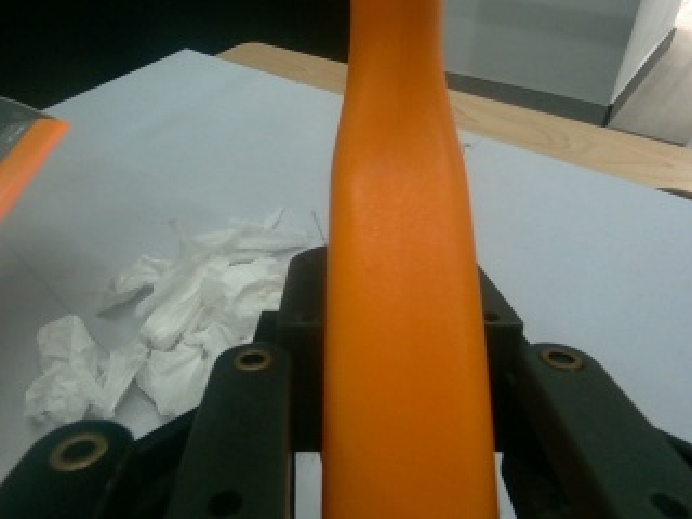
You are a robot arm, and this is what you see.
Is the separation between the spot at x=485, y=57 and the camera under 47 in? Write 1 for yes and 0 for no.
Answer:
0
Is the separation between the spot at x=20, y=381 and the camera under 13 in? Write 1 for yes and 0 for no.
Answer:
1
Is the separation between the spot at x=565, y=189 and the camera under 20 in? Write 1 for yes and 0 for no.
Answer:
1
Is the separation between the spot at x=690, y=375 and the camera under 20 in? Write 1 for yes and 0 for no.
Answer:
1
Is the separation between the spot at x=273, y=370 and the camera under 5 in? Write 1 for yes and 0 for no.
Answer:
1
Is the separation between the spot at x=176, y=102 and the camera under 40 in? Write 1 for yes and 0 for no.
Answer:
1
